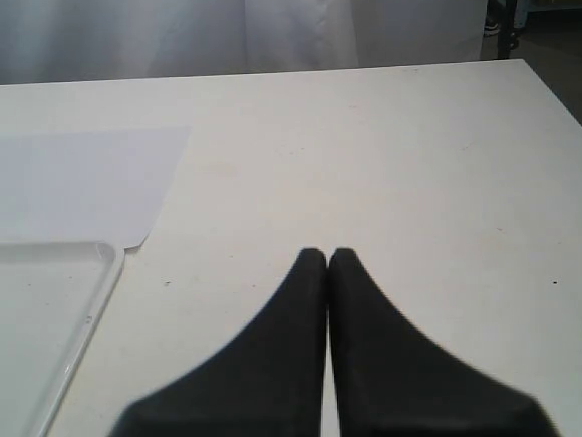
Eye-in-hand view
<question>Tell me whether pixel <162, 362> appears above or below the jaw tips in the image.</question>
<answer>below</answer>
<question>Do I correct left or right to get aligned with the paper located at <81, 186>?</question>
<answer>left</answer>
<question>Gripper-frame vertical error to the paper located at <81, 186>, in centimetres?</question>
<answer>down: 10.1</answer>
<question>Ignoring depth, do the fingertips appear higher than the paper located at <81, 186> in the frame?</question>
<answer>no</answer>
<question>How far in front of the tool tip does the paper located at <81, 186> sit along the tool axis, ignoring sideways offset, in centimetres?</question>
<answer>34.2</answer>
